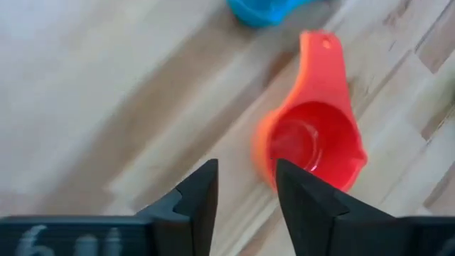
The red measuring cup at 312,145 — left of the gripper or not? no
Given the gripper's current pointing direction, how far ahead of the fingertips is the red measuring cup at 312,145? 103 mm
